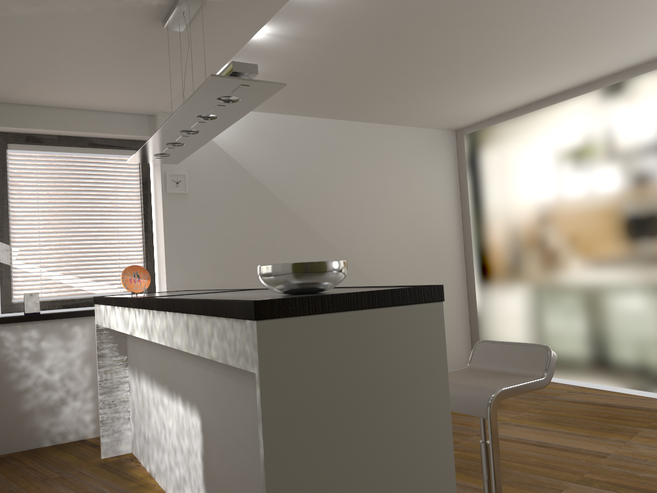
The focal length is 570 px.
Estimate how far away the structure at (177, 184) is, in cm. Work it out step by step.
Endpoints: (166, 182), (187, 182)
Actual span ≈ 18.3 cm
Span in pixels = 187 − 166 = 21 px
Depth = focal length × actual span / span in pixels = 570 × 18.3 / 21 = 496.7 cm
